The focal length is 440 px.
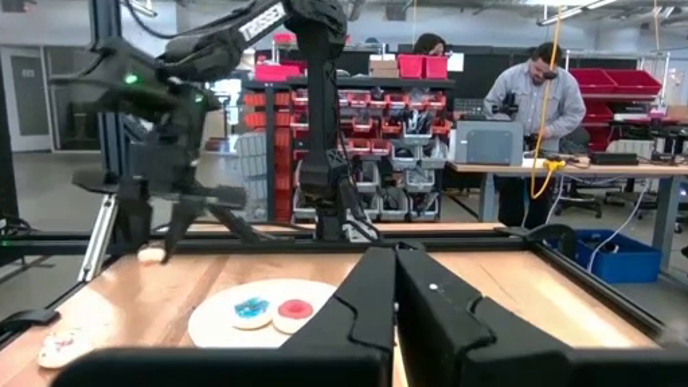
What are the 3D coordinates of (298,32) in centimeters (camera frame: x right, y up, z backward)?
(-7.4, 26.3, -70.1)

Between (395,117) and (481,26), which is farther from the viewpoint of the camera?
(481,26)

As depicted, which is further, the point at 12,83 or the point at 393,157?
the point at 12,83

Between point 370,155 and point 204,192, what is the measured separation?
2.060 metres

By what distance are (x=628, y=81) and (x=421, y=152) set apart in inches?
96.15

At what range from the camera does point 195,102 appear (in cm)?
51.0

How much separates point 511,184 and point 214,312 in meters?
2.535

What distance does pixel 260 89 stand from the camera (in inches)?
109.21

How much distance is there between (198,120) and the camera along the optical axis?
1.665ft

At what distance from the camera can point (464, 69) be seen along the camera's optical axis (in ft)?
15.886

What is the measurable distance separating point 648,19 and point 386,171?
4.553 meters

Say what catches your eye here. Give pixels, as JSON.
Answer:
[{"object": "person", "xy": [539, 98]}]

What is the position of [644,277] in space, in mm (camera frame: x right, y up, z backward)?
(1902, -532, -2706)

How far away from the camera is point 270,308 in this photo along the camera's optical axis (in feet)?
1.781

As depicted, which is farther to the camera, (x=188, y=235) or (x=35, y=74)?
(x=35, y=74)

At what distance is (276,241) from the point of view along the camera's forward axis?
0.805 metres

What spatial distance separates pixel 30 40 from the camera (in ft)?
16.112

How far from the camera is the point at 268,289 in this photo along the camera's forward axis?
0.590m
